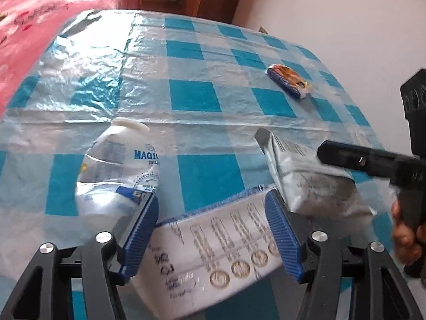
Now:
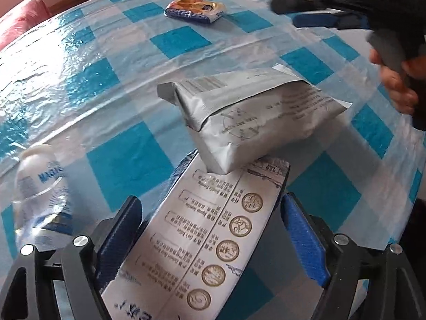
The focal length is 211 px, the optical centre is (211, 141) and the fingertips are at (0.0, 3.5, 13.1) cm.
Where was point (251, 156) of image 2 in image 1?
[308, 211]
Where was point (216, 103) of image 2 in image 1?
[299, 165]
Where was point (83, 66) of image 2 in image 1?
[189, 78]
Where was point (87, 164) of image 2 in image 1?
[175, 165]
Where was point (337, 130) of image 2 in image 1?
[361, 224]
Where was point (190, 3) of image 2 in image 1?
[288, 73]
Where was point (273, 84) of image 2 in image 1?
[335, 172]
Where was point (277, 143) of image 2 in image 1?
[324, 213]
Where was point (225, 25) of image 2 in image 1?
[307, 105]
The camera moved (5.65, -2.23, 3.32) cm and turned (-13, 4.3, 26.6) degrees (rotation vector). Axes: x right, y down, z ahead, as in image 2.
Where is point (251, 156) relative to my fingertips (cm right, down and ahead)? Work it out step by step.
In image 1: (308, 211)
Lens distortion: too large to triangulate
Depth ~ 11.4 cm
Right of the camera = (x - centre x) * depth / focal length = (251 - 211) * 11.4 / 211 = 2.2 cm
Down from the camera = (y - centre y) * depth / focal length = (156 - 141) * 11.4 / 211 = 0.8 cm
Offset = (right, down, depth) - fingertips = (2.2, 0.8, 11.4) - (0.0, 3.5, 13.1) = (2.2, -2.7, -1.7) cm
Between the fingers? no
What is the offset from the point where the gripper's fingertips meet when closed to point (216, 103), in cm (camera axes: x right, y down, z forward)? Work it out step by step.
In image 1: (299, 165)
Lens distortion: too large to triangulate
Depth ~ 12.2 cm
Right of the camera = (x - centre x) * depth / focal length = (216 - 211) * 12.2 / 211 = 0.3 cm
Down from the camera = (y - centre y) * depth / focal length = (103 - 141) * 12.2 / 211 = -2.2 cm
Offset = (right, down, depth) - fingertips = (0.3, -2.2, 12.2) - (0.0, 3.5, 13.1) = (0.3, -5.7, -0.9) cm
Between the fingers? no
